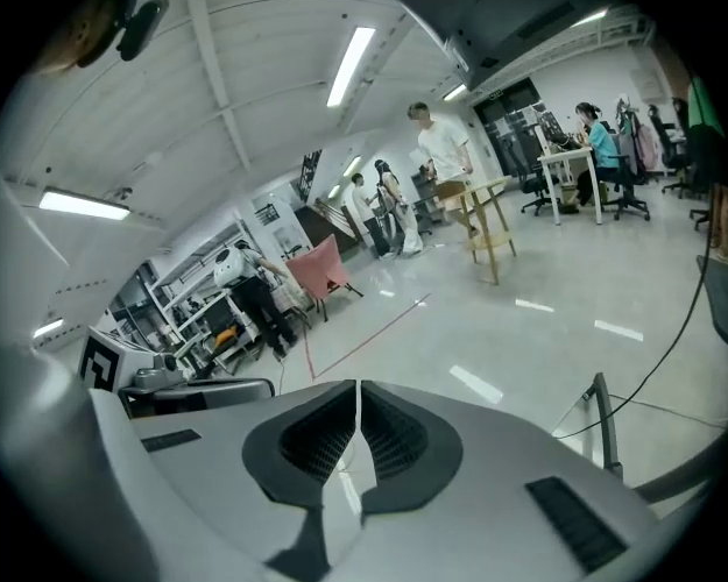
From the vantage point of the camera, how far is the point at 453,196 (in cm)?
103.7

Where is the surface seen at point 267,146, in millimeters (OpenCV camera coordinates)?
(-1647, -2503, 2290)

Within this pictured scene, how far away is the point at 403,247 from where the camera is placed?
295.1 cm

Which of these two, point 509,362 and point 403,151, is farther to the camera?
point 403,151

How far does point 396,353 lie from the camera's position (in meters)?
1.12

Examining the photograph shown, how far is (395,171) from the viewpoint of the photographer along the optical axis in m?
3.95

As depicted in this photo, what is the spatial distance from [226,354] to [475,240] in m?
3.78

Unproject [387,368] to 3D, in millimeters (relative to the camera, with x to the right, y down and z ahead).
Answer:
(147, 486, 1043)

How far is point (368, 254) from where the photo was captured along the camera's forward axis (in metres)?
4.09

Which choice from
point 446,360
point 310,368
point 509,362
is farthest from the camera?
point 310,368

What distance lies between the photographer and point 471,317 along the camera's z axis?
3.459ft

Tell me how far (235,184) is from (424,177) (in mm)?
3928

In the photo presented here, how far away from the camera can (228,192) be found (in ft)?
8.08

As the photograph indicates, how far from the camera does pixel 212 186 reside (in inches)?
90.52

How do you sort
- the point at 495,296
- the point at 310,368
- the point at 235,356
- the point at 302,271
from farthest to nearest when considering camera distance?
the point at 235,356
the point at 302,271
the point at 310,368
the point at 495,296

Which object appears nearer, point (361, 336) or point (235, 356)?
point (361, 336)

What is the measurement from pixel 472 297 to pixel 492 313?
25.8cm

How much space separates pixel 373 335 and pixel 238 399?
1.34m

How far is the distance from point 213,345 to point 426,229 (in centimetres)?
458.1

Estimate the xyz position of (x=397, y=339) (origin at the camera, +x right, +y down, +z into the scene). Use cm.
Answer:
(24.5, 35.1, 123.7)

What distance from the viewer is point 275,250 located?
2981mm

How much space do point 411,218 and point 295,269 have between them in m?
2.06
